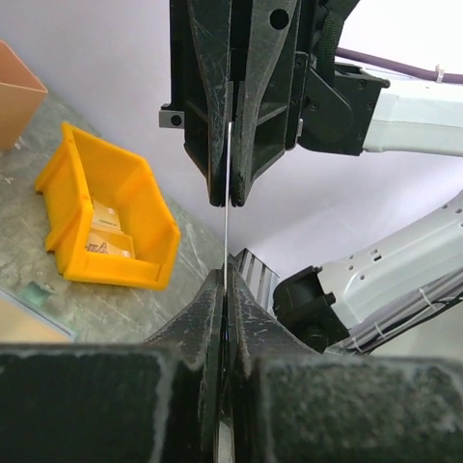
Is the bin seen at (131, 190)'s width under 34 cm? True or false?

true

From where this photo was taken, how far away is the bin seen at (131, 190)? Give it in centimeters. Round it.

50 cm

